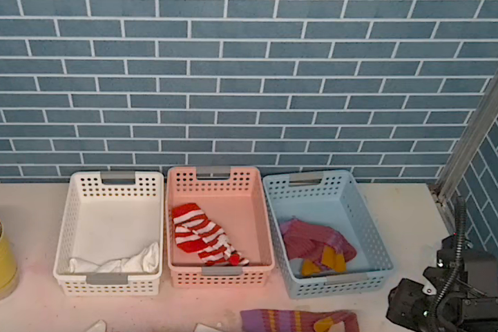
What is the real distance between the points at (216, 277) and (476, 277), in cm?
52.4
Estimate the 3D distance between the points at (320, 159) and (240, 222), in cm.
24.6
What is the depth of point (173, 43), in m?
0.975
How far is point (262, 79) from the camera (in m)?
1.035
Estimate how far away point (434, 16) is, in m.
0.945
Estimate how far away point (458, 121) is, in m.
1.132
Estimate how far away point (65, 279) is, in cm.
99.8
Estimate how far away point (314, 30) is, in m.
0.957
